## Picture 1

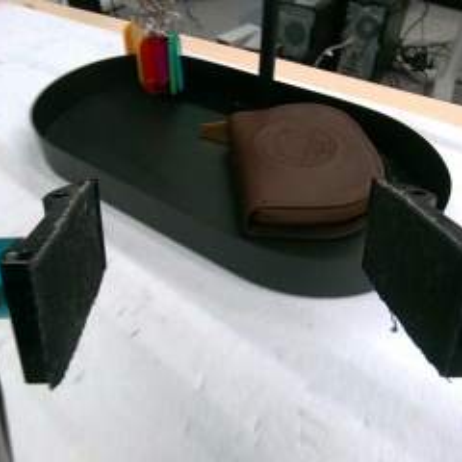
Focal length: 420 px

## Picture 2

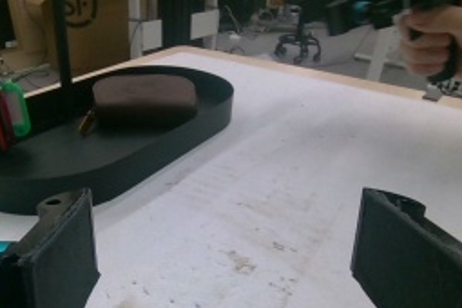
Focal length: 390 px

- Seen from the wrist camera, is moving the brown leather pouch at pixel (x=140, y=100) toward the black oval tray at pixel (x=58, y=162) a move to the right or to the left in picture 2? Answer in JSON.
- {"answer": "left"}
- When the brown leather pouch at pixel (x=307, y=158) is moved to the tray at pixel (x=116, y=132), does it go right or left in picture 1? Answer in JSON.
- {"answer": "left"}
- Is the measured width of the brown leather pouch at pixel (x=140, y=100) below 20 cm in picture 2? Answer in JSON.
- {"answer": true}
